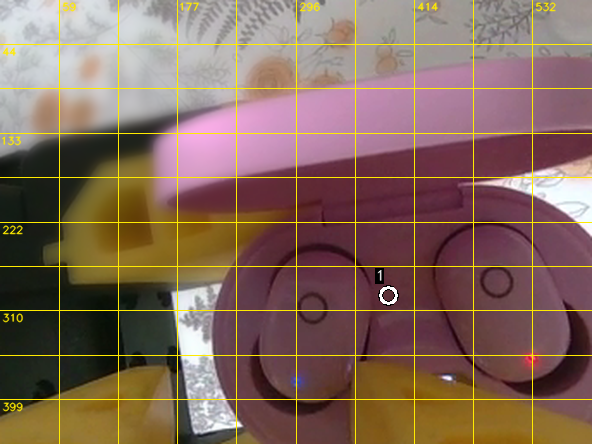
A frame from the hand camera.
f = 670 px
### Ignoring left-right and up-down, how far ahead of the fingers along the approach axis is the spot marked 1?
10 millimeters

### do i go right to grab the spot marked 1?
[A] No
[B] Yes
B

